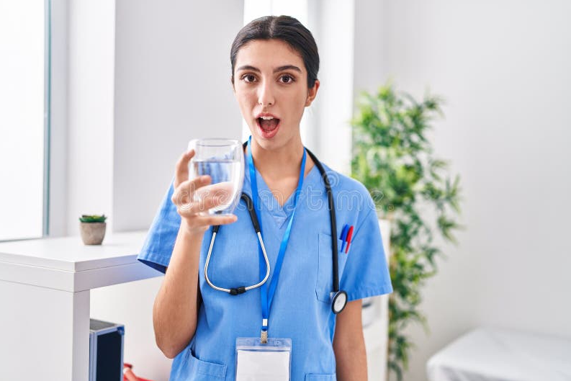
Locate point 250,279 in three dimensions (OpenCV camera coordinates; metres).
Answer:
(-0.07, 0.17, 0.93)

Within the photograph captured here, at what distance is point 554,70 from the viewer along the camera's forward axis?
2573mm

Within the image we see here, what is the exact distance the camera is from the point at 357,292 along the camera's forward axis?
3.57 feet

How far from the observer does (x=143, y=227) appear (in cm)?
158

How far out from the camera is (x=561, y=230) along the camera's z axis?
8.40 feet

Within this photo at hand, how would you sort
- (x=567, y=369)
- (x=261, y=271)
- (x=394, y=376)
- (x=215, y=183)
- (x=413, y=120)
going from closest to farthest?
(x=215, y=183)
(x=261, y=271)
(x=567, y=369)
(x=413, y=120)
(x=394, y=376)

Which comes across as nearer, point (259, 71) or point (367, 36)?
point (259, 71)

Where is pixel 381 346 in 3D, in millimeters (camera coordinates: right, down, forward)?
(434, 700, 2257)

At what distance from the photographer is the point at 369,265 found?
3.64 ft

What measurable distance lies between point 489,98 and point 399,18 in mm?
733

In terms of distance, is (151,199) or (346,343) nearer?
(346,343)

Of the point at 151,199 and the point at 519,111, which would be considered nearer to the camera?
the point at 151,199

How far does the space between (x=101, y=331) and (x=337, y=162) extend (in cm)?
201

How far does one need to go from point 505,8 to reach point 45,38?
2.31 meters

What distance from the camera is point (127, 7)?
148 cm

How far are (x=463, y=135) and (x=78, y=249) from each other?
7.47 ft

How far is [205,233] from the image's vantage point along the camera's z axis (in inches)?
37.4

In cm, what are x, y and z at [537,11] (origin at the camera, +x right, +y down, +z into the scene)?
(131, -93, 261)

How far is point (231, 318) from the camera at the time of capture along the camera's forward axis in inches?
36.1

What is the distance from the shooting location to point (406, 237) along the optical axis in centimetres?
251

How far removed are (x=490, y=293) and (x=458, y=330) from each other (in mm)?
289

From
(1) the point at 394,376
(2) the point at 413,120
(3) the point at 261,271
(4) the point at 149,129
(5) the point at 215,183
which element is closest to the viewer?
(5) the point at 215,183

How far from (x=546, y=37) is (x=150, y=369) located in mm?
2467
